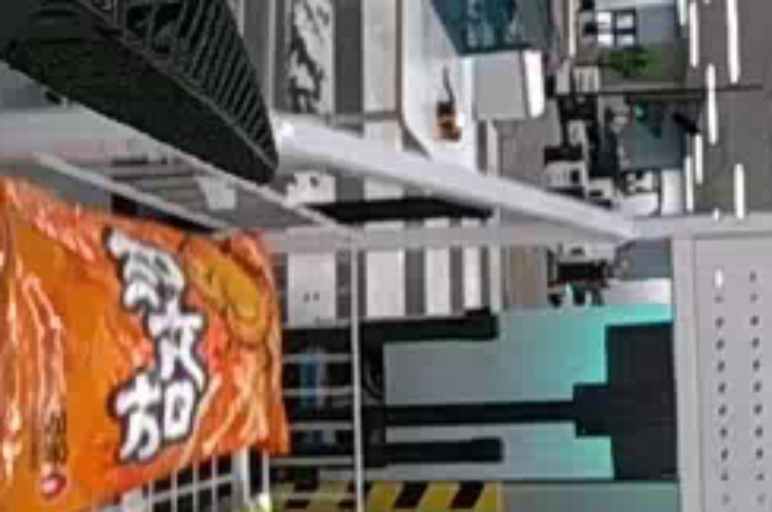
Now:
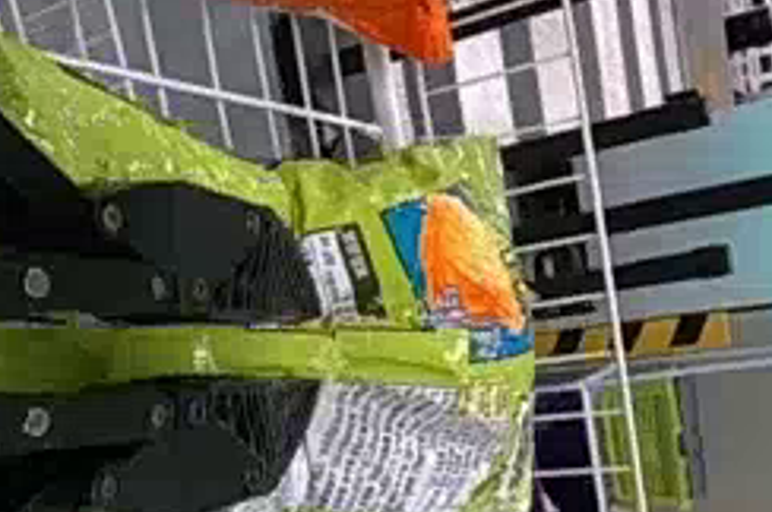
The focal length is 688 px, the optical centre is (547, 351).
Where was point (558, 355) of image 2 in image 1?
[345, 507]
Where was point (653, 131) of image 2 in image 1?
[452, 334]
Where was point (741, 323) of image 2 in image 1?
[512, 496]
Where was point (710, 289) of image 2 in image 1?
[490, 461]
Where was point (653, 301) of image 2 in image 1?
[437, 472]
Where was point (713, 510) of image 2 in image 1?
out of view
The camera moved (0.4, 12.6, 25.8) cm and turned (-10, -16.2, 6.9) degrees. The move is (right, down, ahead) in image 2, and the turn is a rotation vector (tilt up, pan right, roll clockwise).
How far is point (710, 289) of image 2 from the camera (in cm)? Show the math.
Same point in image 1: (490, 461)
Lens distortion: small
With the camera's turn undone = (490, 461) rotated by (10, 16.2, -6.9) degrees = (693, 335)
Disparity in y = 335 - 289 = 46 px
Pixels from centre = 335 - 351 = -16 px
Depth = (focal length · move down - pixels from centre · move ahead) / disparity = (688 · 12.6 - (-16) · 25.8) / 46 = (8668.8 - (-412.8)) / 46 = 9081.6 / 46 = 197.4 cm
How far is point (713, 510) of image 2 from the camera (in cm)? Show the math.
Same point in image 1: out of view, so can't triangulate
Depth ≈ 201.1 cm
